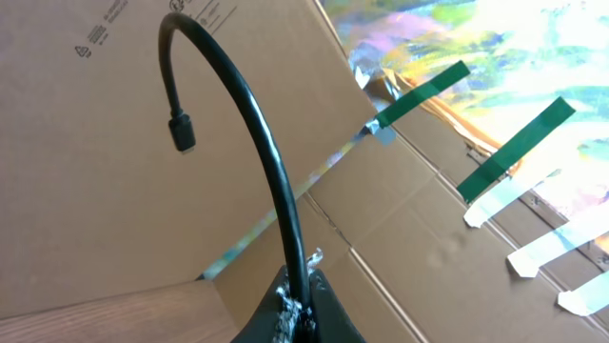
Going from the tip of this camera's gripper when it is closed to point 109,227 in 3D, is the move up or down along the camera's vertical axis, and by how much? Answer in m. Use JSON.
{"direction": "down", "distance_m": 0.064}

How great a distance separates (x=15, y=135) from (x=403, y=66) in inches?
34.91

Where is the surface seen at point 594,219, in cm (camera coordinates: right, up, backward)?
(62.8, -10.3, -66.6)

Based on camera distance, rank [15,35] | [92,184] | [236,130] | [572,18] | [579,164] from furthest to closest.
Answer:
[572,18] → [579,164] → [236,130] → [92,184] → [15,35]

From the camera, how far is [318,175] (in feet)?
3.100

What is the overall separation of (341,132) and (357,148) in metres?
0.112

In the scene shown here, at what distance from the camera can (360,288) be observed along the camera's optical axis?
0.831m

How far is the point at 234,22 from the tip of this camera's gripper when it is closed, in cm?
39.1

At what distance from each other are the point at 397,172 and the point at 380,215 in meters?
0.127

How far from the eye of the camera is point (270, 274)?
0.946 metres

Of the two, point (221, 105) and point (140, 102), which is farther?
point (221, 105)

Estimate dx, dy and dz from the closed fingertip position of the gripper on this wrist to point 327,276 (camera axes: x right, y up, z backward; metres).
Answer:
(0.064, -0.262, -0.778)

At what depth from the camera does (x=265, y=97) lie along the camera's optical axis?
546mm

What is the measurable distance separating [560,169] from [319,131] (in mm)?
568

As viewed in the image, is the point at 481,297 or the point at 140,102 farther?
the point at 481,297

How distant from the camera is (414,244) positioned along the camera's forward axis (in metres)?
0.798

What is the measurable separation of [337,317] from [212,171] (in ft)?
1.904

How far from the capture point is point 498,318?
2.276 ft

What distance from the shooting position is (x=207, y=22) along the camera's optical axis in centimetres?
37.8

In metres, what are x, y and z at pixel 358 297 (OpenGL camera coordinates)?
(0.142, -0.337, -0.827)

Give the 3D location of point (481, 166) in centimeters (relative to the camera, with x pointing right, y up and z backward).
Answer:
(44.8, 1.5, -78.0)

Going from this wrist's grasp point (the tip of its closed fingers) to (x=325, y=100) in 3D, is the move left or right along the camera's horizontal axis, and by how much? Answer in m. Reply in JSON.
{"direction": "right", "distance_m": 0.045}

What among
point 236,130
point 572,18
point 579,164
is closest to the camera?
point 236,130

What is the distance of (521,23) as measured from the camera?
0.801 metres

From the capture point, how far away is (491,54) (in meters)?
0.823

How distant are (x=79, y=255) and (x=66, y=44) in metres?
0.405
